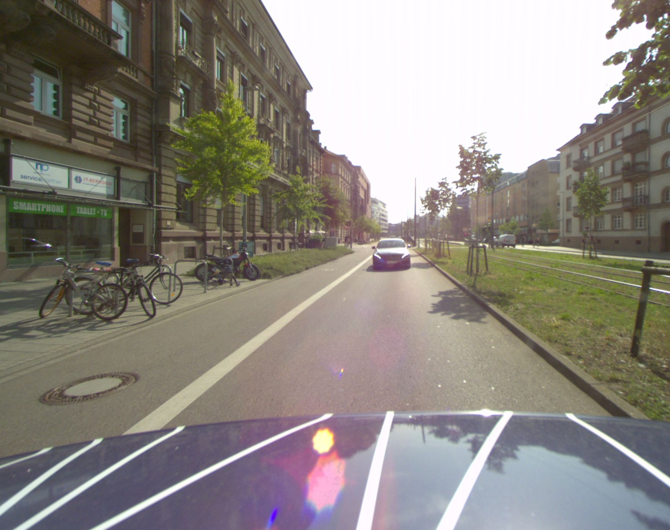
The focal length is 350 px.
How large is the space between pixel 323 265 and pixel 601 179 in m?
38.9

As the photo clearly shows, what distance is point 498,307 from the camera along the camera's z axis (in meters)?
8.51

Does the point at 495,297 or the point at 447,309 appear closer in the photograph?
the point at 447,309

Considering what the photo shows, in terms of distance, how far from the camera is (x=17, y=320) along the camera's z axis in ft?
25.8

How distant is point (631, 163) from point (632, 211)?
16.9ft

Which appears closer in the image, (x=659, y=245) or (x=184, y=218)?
(x=184, y=218)

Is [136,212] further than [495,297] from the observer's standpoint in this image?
Yes

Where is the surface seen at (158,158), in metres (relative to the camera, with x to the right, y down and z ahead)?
(-7.84, -4.91, 17.27)

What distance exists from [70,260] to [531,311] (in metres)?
15.1

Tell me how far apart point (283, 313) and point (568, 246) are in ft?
171

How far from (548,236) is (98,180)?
3131 inches

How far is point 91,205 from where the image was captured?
14.1 meters

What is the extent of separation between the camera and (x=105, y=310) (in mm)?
7082

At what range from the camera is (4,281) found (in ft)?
38.2

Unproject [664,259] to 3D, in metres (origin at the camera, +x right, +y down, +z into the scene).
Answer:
(30.58, -0.32, 27.88)

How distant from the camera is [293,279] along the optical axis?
48.2ft

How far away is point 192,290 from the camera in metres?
11.5

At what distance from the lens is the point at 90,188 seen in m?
14.0

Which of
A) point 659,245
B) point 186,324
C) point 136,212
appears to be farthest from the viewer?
point 659,245

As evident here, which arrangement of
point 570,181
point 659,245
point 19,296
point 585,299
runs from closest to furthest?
point 585,299, point 19,296, point 659,245, point 570,181

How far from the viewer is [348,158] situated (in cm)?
7328

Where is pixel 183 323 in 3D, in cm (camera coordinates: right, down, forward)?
(-290, 114, 770)

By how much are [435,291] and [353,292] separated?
128 inches
